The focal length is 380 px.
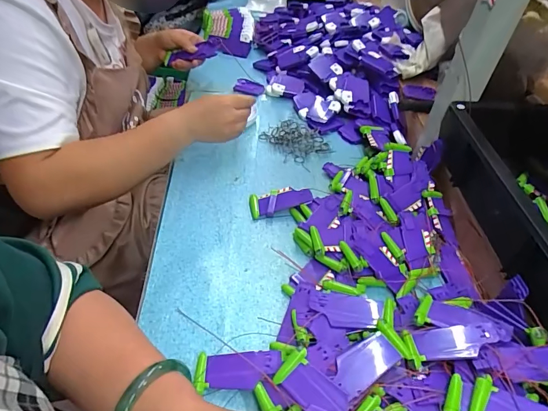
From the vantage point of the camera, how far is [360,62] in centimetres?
77.2

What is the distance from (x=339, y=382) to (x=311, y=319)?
0.073m

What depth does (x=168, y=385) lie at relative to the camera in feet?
0.995

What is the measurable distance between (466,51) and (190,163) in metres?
0.434

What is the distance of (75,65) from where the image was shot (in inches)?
21.56

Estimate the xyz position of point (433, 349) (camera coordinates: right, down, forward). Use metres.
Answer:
(0.158, 0.143, 0.378)

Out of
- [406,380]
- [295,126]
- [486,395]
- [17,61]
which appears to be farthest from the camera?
[295,126]

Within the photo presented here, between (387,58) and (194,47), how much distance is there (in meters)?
0.388

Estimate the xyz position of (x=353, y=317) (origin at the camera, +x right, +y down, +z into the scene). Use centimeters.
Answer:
(8.5, 12.0, 40.8)

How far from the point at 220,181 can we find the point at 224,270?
168 millimetres

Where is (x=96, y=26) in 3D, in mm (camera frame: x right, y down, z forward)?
(-292, -294, 628)

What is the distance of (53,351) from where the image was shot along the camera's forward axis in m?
0.338

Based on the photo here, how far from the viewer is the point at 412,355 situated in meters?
0.374

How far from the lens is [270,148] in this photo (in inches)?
26.86

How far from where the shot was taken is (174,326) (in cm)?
43.6

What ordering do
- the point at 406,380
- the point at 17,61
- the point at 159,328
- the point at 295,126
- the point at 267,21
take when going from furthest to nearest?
the point at 267,21
the point at 295,126
the point at 17,61
the point at 159,328
the point at 406,380

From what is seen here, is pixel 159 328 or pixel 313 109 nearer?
pixel 159 328

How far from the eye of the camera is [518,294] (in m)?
0.400

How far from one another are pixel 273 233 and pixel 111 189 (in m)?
0.241

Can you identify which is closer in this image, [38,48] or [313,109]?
[38,48]

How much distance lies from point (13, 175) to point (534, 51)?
31.88 inches

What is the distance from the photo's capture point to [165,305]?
1.477 ft

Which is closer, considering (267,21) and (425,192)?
(425,192)
